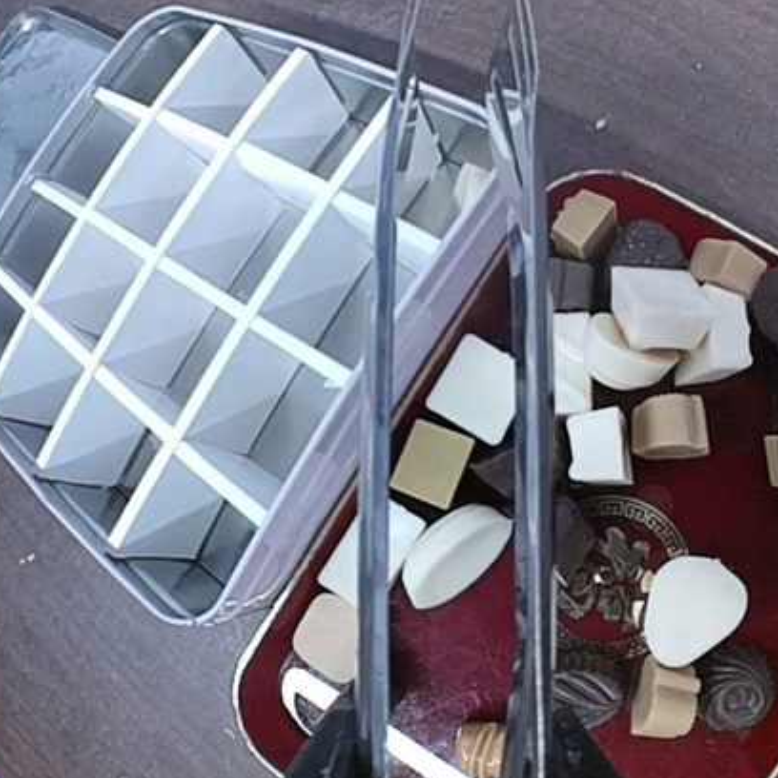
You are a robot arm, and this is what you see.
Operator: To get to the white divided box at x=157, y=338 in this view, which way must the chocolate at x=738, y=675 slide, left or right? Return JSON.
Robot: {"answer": "left"}
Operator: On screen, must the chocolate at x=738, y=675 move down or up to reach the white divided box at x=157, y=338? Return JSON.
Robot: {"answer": "up"}
